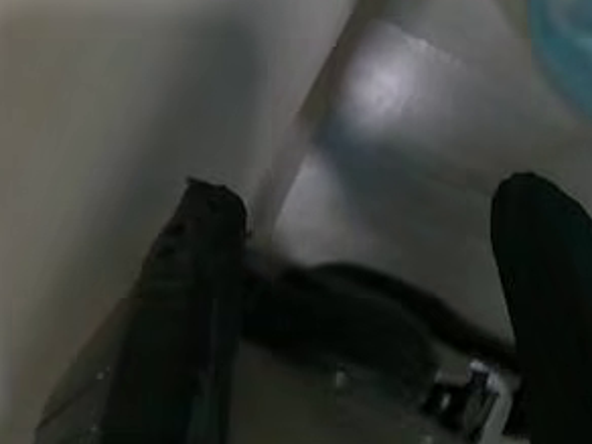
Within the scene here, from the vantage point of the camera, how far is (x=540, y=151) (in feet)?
1.864

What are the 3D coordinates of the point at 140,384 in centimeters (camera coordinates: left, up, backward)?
(1.3, -1.4, -7.3)

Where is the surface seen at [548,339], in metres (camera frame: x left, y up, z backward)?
(-0.026, -0.012, -0.088)

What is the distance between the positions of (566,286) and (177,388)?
0.041m

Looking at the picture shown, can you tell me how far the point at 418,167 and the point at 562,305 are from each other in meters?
0.484

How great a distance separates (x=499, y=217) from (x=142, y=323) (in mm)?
52

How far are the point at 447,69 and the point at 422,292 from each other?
15.2 cm

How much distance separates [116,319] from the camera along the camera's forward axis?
84 mm

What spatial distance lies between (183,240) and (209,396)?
0.064 ft

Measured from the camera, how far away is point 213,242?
9.1cm

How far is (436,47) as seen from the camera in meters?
0.555

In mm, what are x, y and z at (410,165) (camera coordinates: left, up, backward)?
(-78, 39, -564)

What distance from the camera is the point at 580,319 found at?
0.082 m

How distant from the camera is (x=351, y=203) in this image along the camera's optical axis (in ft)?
1.853

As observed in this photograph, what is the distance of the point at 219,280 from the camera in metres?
0.087

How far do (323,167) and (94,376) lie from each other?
1.599ft

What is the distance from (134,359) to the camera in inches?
2.99

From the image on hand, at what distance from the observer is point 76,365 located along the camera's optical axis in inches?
3.22
